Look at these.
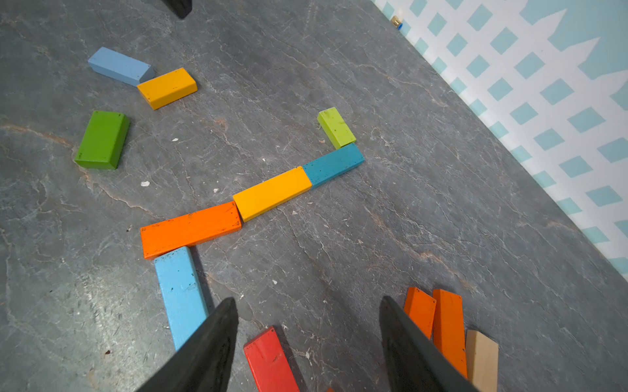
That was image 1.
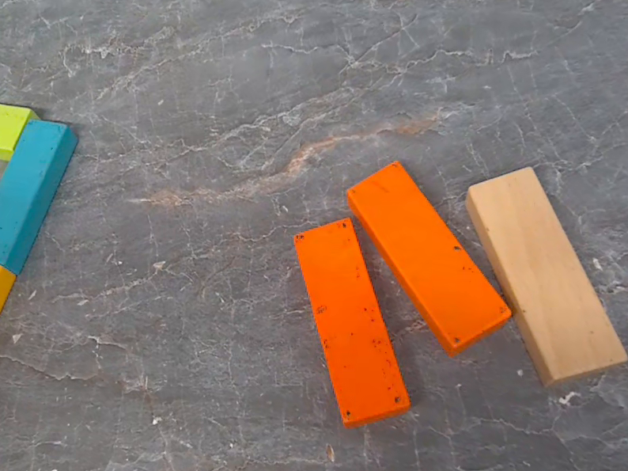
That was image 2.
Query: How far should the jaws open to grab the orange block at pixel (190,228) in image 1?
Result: 0.031 metres
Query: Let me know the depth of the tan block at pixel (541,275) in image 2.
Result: 0.230 metres
